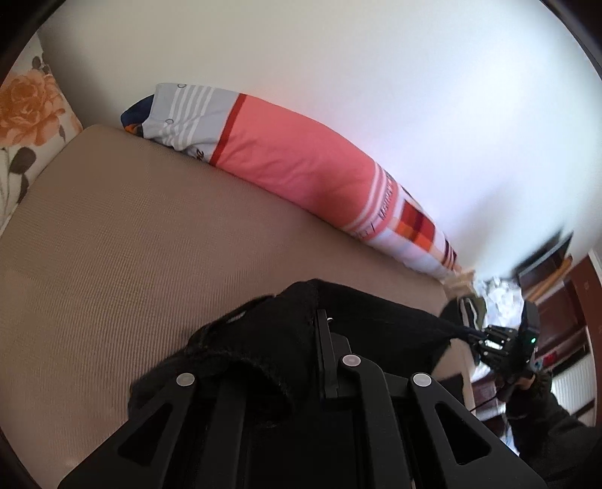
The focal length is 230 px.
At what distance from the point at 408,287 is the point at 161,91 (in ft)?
2.358

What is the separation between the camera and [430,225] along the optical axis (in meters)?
0.535

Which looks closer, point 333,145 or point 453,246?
point 333,145

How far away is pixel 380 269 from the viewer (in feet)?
1.744

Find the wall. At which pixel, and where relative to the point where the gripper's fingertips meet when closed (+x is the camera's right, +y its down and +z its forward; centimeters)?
(376, 75), offset (13.4, -35.9, 18.0)

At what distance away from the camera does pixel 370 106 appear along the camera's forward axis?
36.3 centimetres

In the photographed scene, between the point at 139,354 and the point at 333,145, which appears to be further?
the point at 333,145

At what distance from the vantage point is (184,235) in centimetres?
26.1

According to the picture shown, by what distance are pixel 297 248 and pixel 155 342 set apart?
0.859 ft

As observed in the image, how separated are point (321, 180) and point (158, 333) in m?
0.339

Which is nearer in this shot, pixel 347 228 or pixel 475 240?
pixel 347 228

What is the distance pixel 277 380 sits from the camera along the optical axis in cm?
6.9

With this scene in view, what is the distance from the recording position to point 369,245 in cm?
53.7

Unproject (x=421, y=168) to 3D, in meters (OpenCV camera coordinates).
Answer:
(0.289, -0.207, 0.481)

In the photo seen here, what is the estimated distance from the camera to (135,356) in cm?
15.8

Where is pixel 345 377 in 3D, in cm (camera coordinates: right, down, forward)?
(1.5, 4.4, 7.4)

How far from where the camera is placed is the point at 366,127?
0.399 metres

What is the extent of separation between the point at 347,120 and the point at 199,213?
0.316m
